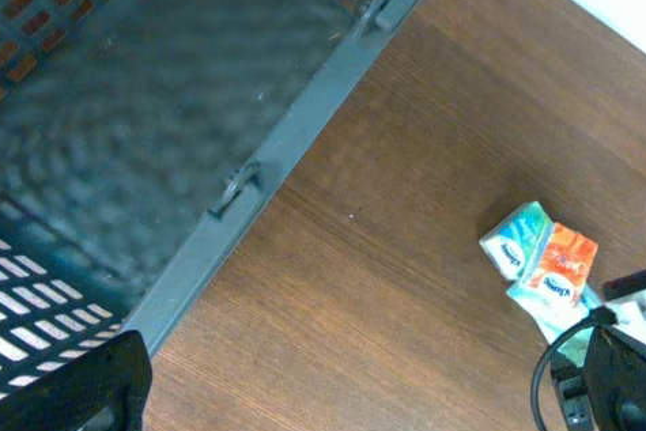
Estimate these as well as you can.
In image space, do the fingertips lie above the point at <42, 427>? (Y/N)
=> Y
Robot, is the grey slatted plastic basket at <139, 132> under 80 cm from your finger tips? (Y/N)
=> Y
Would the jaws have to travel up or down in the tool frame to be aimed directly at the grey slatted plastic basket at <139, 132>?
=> down
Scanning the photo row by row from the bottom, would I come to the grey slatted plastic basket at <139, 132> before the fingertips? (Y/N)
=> N
